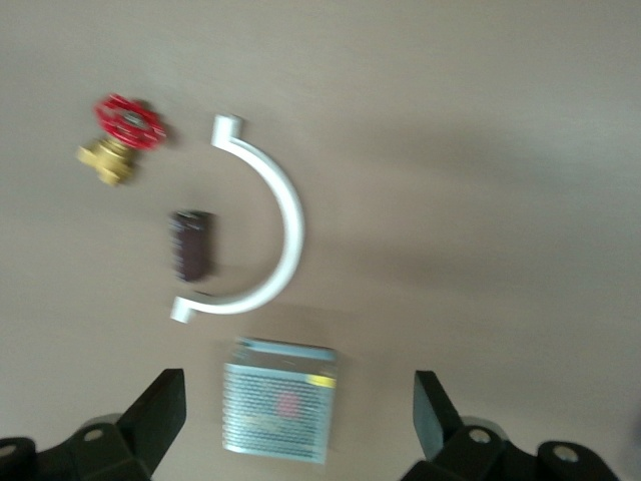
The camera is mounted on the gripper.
whats the distance to the red-handled brass valve at [132, 127] from the gripper fingers
[1] 25 centimeters [2] 15 centimeters [3] 6 centimeters [4] 9 centimeters
=> 1
Tell the distance of the fingers tips to the white curved bracket at [225, 135].
[1] 14 centimeters [2] 23 centimeters
=> 2
Gripper-frame vertical error to the dark brown electrolytic capacitor at [190, 224]?
[1] down by 6 centimeters [2] up by 6 centimeters
=> 2
